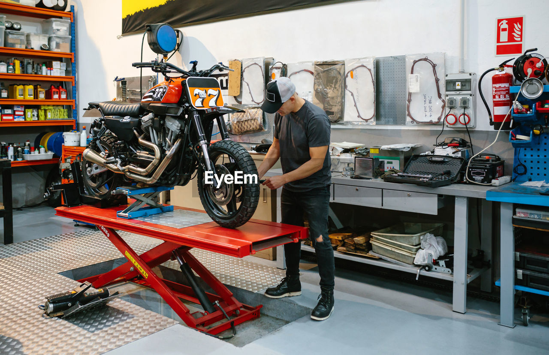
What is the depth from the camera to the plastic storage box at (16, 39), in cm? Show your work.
Edges: (4, 39), (25, 39)
Real span across the view ≈ 29.1 cm
Apparent span = 25 - 4 = 21 px
Focal length ≈ 460 px
Depth = focal length * real span / apparent span = 460 * 29.1 / 21 = 637.4 cm
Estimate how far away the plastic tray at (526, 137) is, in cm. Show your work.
Edges: (509, 136), (539, 136)
Real span across the view ≈ 21.1 cm
Apparent span = 539 - 509 = 30 px
Depth = focal length * real span / apparent span = 460 * 21.1 / 30 = 323.5 cm
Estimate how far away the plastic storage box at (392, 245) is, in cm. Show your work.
Edges: (371, 239), (420, 248)
Real span across the view ≈ 37.4 cm
Apparent span = sqrt((420 - 371)^2 + (248 - 239)^2) = 50 px
Depth = focal length * real span / apparent span = 460 * 37.4 / 50 = 344.1 cm
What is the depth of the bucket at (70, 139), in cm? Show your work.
Edges: (62, 136), (80, 136)
Real span across the view ≈ 21.9 cm
Apparent span = 80 - 62 = 18 px
Depth = focal length * real span / apparent span = 460 * 21.9 / 18 = 559.7 cm
